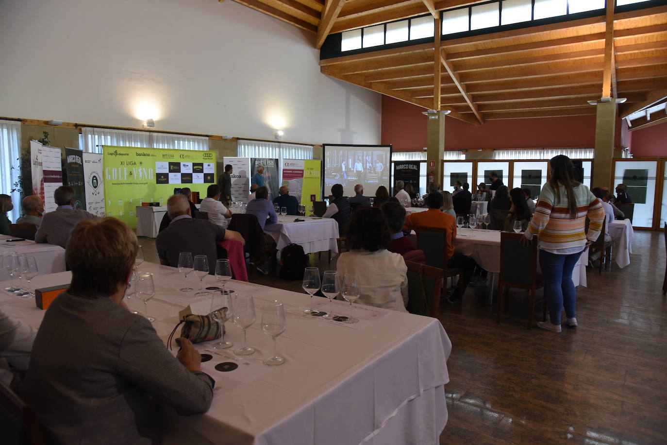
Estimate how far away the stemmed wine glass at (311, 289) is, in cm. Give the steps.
Edge pixels: (308, 267), (316, 316)
True size: about 23.0 cm
Size in pixels = sqrt((316 - 308)^2 + (316 - 267)^2) = 50 px
Focal length: about 430 px
Depth = focal length * true size / size in pixels = 430 * 23.0 / 50 = 197.8 cm
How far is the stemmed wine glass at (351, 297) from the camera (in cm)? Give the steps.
Edge pixels: (342, 275), (352, 320)
True size: about 20.7 cm
Size in pixels = sqrt((352 - 342)^2 + (320 - 275)^2) = 46 px
Depth = focal length * true size / size in pixels = 430 * 20.7 / 46 = 193.5 cm
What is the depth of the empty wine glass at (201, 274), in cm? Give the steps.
Edge pixels: (200, 254), (203, 295)
True size: about 22.2 cm
Size in pixels = sqrt((203 - 200)^2 + (295 - 254)^2) = 41 px
Depth = focal length * true size / size in pixels = 430 * 22.2 / 41 = 232.8 cm
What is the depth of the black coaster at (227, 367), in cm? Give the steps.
Edge pixels: (214, 368), (238, 365)
True size: about 8.2 cm
Size in pixels = sqrt((238 - 214)^2 + (368 - 365)^2) = 24 px
Depth = focal length * true size / size in pixels = 430 * 8.2 / 24 = 146.9 cm
